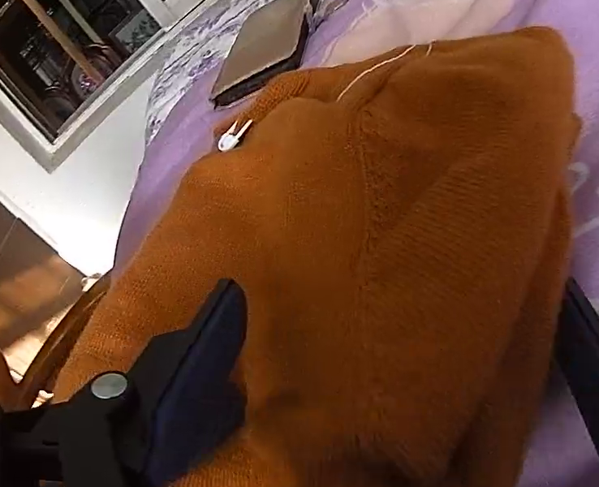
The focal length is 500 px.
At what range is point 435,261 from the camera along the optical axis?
97 mm

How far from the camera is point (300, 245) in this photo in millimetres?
123

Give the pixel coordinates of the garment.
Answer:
(364,235)

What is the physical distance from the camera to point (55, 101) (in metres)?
1.595

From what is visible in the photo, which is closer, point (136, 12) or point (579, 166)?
point (579, 166)

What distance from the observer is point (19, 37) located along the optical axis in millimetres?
1487

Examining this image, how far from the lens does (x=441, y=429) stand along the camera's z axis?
0.085m

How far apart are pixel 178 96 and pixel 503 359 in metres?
0.499

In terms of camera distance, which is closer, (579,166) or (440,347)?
(440,347)

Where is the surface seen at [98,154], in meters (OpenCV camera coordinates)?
(-0.656, -0.257, 1.506)

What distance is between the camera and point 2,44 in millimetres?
1471

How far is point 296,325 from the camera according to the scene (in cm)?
11.2

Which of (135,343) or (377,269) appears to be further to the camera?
(135,343)

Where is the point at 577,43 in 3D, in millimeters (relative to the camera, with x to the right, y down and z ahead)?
(111, -79, 167)

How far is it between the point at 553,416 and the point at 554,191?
0.055 metres

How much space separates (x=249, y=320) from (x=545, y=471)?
8.0 centimetres

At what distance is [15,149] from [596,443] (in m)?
1.701

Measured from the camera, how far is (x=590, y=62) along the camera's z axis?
0.158 m
